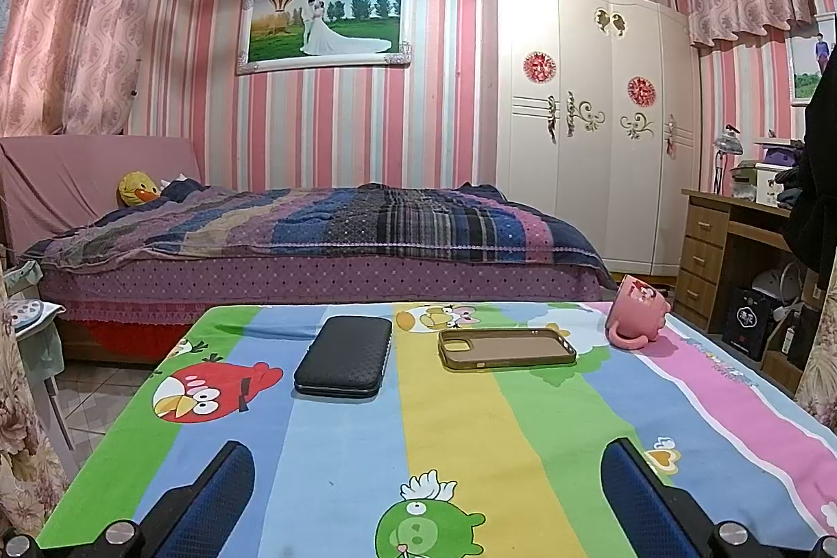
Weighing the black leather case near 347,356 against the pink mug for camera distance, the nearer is the black leather case.
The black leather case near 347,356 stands 1.5 cm high.
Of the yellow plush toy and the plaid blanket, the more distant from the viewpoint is the yellow plush toy.
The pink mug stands 6.9 cm high.
